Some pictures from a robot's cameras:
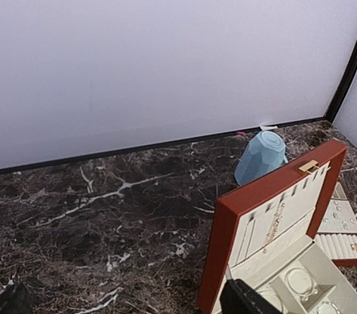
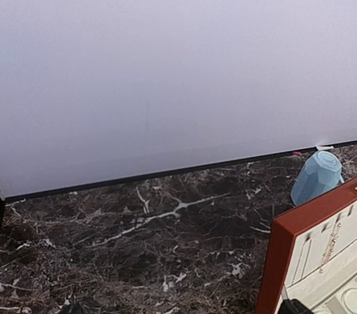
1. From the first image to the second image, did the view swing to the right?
No
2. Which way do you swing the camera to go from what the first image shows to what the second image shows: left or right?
Left
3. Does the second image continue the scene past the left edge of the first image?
Yes
